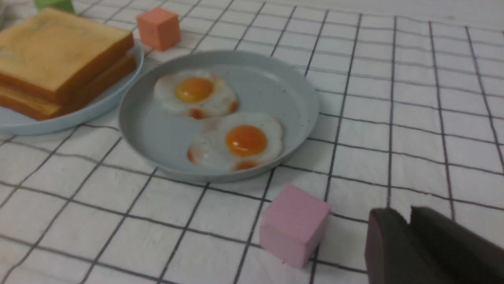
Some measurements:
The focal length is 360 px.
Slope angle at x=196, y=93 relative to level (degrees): 14 degrees
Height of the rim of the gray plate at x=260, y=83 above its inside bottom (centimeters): 1.4 cm
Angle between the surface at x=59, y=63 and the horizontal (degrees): 4 degrees
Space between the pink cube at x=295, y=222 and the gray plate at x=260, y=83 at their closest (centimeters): 4.1 cm
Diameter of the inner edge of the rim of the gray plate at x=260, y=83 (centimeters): 17.8 cm
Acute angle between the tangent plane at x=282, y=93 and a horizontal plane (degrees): 1 degree
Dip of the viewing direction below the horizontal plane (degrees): 44 degrees
